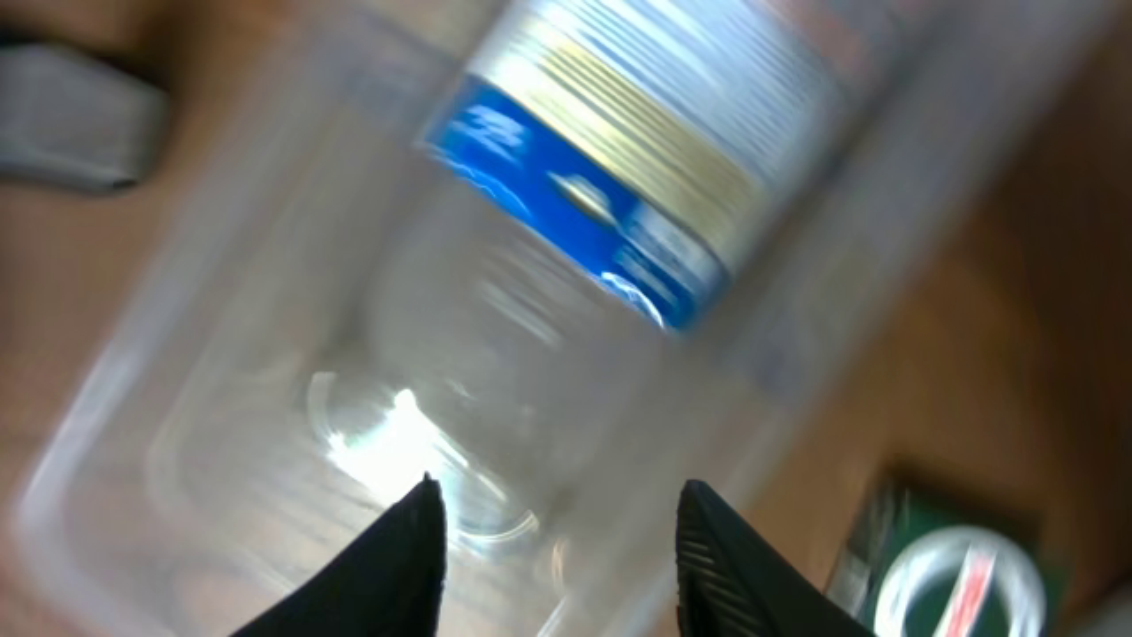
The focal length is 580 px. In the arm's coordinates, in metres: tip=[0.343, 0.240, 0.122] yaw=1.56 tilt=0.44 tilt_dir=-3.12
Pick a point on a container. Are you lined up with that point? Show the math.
Container: at (206, 485)
Spot straight below the gripper: (566, 408)
Offset right in the image ≈ -0.147 m
Offset up in the image ≈ -0.034 m
Image right, in the arm's axes = (cos(yaw), sin(yaw)) = (cos(1.56), sin(1.56)) = (0.011, 1.000)
Image up, in the arm's axes = (-sin(yaw), cos(yaw)) = (-1.000, 0.011)
Move = offset right × image right + offset up × image up = -0.147 × (0.011, 1.000) + (-0.034) × (-1.000, 0.011) = (0.032, -0.147) m
Target = tip + move = (0.343, 0.240) + (0.032, -0.147) = (0.375, 0.093) m
Distance to move = √(0.032² + (-0.147)²) = 0.150 m
Lined up (within 0.02 m)? 0.150 ≥ 0.02, so no
